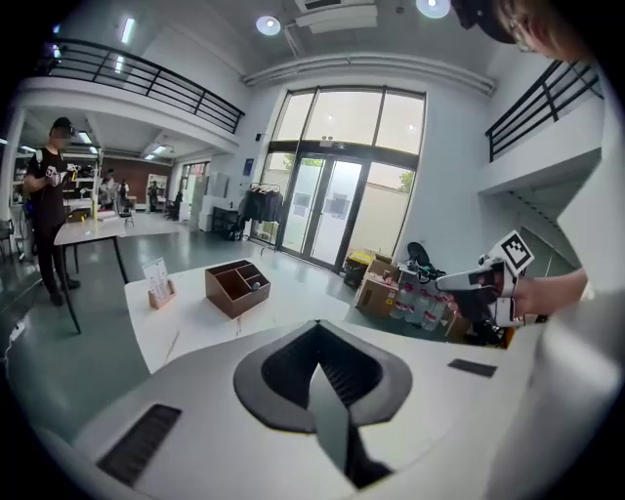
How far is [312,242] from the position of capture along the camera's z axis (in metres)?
3.247

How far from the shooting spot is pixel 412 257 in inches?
86.23

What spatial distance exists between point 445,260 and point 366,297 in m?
1.585

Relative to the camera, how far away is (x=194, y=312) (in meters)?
0.386

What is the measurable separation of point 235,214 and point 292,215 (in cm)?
154.2

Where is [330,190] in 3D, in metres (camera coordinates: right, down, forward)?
(0.340, -1.225, 2.987)

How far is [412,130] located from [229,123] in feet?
15.188

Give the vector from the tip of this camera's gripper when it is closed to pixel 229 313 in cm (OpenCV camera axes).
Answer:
(-28.7, 16.0, 31.2)

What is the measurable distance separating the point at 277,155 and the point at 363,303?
3843 millimetres

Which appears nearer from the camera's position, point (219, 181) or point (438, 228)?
point (438, 228)

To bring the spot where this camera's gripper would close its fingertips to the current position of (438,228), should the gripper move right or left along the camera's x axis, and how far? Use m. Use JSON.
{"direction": "right", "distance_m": 2.083}

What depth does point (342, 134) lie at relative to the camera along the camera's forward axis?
2703mm

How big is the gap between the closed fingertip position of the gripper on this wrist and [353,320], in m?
1.934

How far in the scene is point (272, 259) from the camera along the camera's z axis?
301.0cm

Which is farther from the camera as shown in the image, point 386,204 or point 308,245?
point 308,245

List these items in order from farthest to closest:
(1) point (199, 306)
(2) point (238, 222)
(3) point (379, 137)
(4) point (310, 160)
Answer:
(2) point (238, 222) → (4) point (310, 160) → (3) point (379, 137) → (1) point (199, 306)

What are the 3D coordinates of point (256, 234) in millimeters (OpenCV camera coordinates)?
(-1617, -390, 3946)

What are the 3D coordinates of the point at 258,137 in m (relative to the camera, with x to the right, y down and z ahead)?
(-1.434, -2.859, 3.116)

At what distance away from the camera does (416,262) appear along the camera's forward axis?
77.56 inches

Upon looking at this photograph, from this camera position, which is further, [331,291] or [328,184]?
[328,184]

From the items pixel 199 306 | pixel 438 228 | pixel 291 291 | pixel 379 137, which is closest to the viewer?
pixel 199 306

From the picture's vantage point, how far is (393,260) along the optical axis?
7.964 feet

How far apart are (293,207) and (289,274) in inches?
64.45

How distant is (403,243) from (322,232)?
1.618 meters

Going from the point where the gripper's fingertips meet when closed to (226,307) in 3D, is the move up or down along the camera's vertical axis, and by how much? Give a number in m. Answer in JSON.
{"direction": "down", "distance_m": 0.137}

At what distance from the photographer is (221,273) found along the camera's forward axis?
0.464 m

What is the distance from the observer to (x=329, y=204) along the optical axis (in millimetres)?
3030
